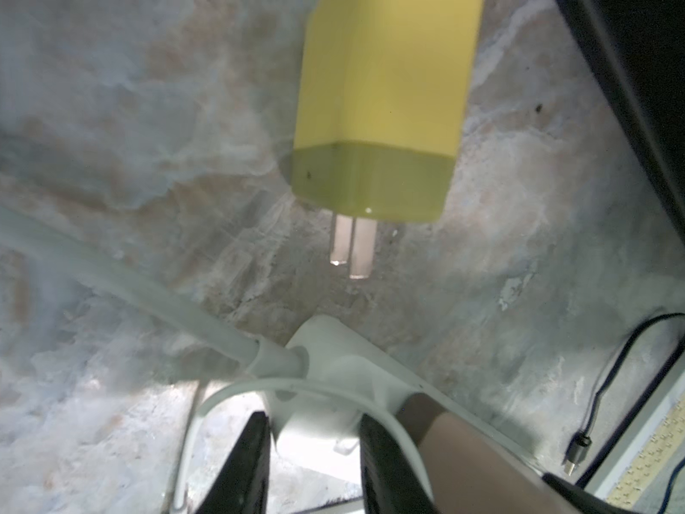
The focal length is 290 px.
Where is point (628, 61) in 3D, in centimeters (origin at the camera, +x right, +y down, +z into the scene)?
(10.9, -7.1, 12.6)

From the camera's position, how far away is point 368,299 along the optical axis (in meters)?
0.115

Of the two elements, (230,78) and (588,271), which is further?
(588,271)

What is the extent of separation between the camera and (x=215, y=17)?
0.070m

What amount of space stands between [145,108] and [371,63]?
0.187 feet

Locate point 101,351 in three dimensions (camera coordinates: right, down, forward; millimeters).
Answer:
(-73, 27, 79)

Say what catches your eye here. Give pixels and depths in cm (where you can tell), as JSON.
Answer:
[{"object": "yellow charger", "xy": [382, 111], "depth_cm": 5.6}, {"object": "power strip", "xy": [319, 355]}]

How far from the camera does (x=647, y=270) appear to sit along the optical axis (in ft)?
0.654

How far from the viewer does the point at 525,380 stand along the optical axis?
17.9 cm

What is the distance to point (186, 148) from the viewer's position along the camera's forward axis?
7.5 cm

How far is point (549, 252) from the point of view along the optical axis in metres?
0.154

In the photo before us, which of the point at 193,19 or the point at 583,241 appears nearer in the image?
the point at 193,19

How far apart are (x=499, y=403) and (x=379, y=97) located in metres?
0.180

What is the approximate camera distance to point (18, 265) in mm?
65

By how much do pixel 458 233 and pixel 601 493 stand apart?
29.9 cm

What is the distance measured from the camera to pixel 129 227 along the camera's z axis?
74 millimetres

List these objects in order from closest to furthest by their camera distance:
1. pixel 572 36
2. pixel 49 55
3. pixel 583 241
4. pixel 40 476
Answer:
pixel 49 55, pixel 40 476, pixel 572 36, pixel 583 241

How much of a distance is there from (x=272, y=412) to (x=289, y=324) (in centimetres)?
2.8
